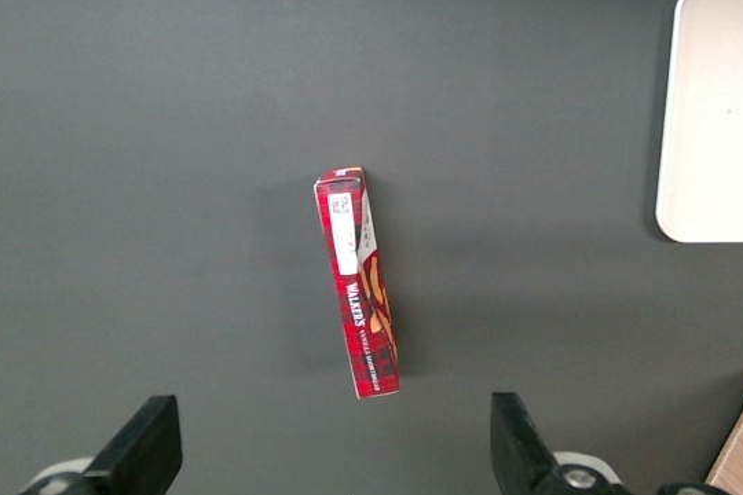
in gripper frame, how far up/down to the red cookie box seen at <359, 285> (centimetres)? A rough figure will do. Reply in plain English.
The up/down move of the end effector in its own frame that lines it up with the red cookie box seen at <359, 285> is 5 cm down.

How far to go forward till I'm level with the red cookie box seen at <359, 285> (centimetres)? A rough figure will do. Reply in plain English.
The forward distance from the fingertips along the tool axis to the red cookie box seen at <359, 285> is 32 cm.

